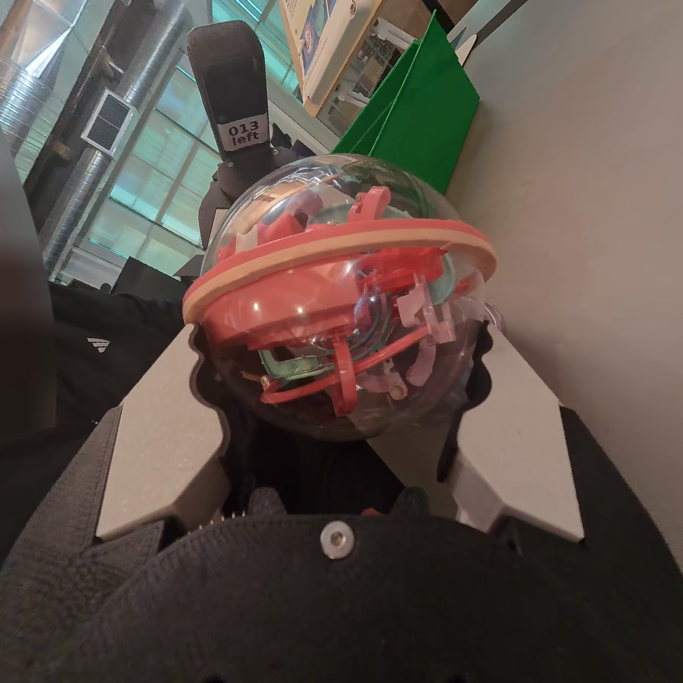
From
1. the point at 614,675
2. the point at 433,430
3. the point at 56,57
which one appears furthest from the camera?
the point at 56,57

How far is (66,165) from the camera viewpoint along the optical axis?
3805mm

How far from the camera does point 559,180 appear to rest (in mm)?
205

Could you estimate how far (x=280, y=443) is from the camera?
327 mm

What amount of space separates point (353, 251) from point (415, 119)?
0.295 m

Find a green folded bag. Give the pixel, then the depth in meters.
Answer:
[417, 122], 0.299 meters

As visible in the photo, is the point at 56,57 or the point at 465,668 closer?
the point at 465,668

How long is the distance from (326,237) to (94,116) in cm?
534.2

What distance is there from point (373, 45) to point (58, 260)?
551.1cm

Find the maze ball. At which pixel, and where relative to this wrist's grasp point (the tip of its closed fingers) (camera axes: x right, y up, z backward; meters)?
[340, 295], offset (-0.001, 0.001, 0.055)

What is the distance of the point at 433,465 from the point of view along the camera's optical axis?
0.613 ft

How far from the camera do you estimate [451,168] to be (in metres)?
0.333

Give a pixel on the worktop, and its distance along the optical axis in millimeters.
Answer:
[591, 221], 172 millimeters

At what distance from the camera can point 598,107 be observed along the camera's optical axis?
204mm

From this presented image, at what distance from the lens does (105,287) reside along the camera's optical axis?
3.448 m

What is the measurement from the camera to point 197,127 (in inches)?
186.06

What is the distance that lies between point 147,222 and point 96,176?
3.205ft

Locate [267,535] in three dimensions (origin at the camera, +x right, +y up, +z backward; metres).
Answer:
(-0.013, -0.034, -0.050)

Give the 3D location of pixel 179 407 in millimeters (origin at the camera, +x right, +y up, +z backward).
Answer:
(-45, -18, -80)

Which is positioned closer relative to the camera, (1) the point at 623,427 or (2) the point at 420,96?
(1) the point at 623,427
